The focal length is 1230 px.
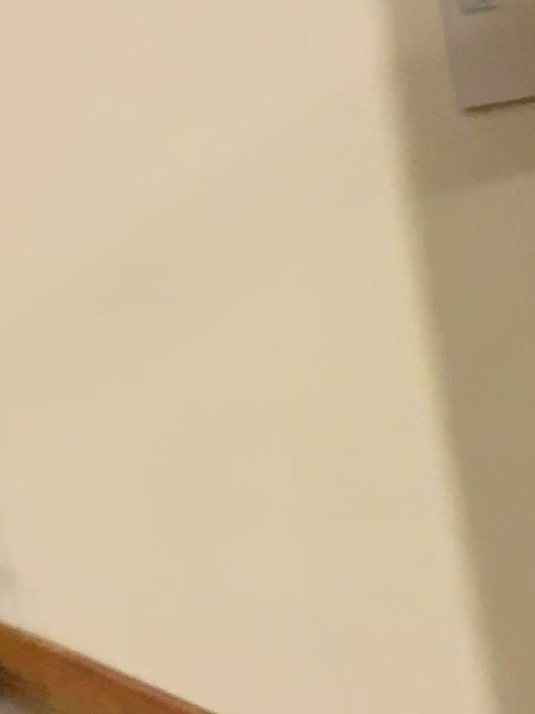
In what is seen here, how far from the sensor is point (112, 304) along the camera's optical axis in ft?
10.2

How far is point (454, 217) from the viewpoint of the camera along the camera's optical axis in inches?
85.4

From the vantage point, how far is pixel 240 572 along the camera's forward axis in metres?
2.87

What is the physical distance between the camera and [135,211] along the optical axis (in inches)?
115

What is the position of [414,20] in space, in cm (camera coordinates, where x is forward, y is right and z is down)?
(212, 25, -58)

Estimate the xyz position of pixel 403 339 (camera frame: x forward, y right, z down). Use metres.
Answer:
(2.20, 0.24, -0.03)

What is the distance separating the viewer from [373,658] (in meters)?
2.49

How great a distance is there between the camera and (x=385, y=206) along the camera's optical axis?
2171mm

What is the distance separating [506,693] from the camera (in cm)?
224

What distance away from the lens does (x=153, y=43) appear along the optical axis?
2.70 m

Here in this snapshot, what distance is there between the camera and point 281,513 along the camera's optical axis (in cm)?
267

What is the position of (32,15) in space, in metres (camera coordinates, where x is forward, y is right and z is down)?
(3.16, -0.60, -0.88)
